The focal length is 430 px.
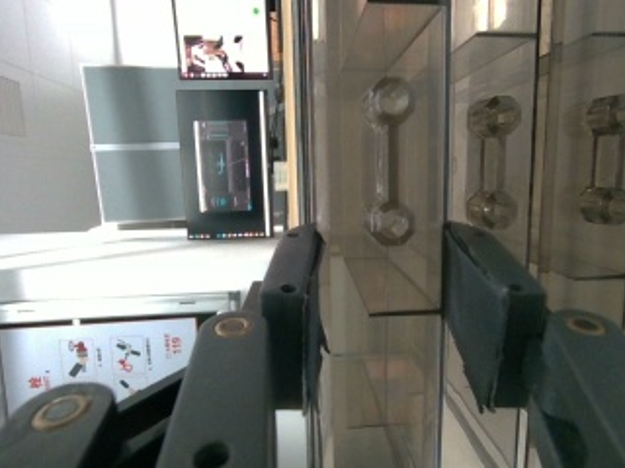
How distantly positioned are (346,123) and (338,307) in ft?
0.132

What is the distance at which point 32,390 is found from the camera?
1422 millimetres

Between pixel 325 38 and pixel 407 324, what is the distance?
0.065 m

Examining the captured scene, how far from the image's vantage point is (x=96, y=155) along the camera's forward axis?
1851mm

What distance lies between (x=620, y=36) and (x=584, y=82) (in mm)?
16

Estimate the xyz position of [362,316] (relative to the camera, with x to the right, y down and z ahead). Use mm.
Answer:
(11, 19, 95)

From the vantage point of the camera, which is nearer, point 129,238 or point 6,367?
point 6,367

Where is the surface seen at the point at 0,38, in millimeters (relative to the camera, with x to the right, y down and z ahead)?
(-1868, -1181, 2656)

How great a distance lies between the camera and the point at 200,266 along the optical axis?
138.1 centimetres

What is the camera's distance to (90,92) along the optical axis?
1785 mm

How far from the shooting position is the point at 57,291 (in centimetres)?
136.9

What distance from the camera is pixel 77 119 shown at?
314.1 centimetres

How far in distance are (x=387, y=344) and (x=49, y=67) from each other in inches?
140.37

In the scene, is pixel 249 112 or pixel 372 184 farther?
pixel 249 112

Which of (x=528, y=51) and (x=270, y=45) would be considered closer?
(x=528, y=51)

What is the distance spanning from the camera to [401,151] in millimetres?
91

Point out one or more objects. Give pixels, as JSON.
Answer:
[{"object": "clear drawer box", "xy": [383, 293]}]

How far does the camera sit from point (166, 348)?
142.0 centimetres
